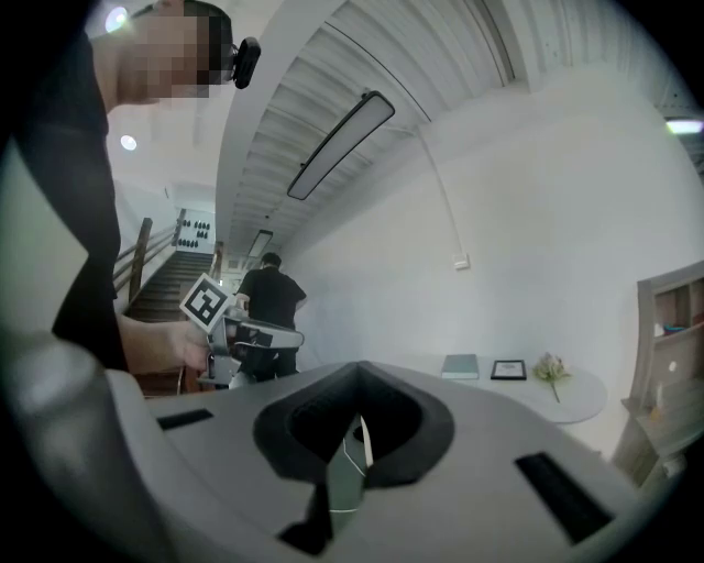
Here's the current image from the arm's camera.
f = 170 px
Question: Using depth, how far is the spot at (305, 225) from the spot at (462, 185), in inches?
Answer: 93.2in

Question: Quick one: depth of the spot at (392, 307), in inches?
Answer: 51.3in.

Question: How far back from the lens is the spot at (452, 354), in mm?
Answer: It's roughly 900mm from the lens.

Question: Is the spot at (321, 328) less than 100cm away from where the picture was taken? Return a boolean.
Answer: false

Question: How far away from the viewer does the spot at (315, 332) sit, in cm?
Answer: The camera is 217.3cm from the spot at (315, 332).

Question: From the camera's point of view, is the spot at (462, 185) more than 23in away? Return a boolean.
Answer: true

